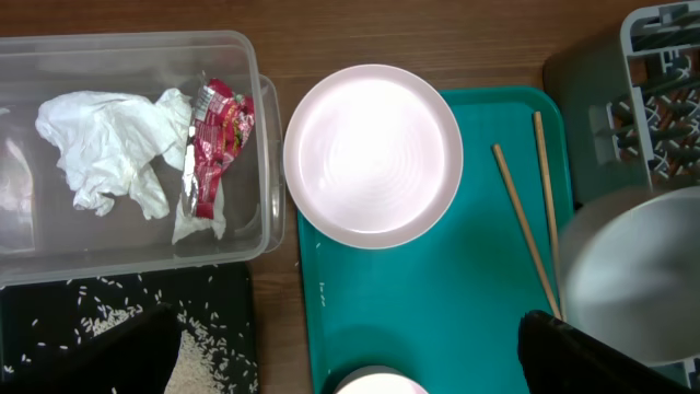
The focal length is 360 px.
Measured from the fingertips, the teal tray @ (429, 300) is 0.32 meters away.
